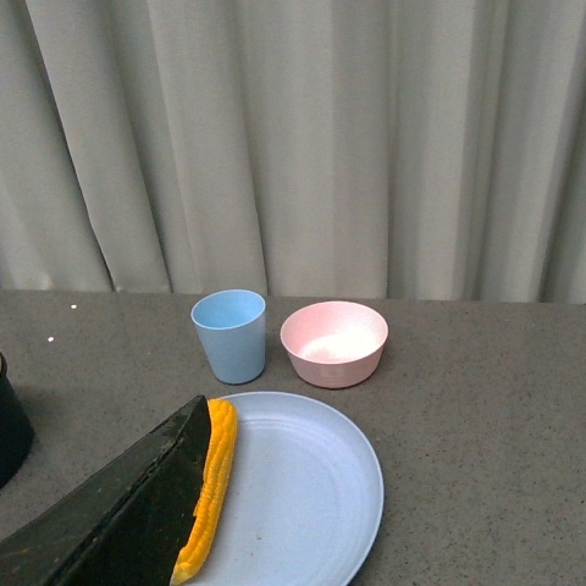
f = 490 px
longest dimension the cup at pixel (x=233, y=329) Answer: 102 mm
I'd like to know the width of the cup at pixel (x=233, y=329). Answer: 66 mm
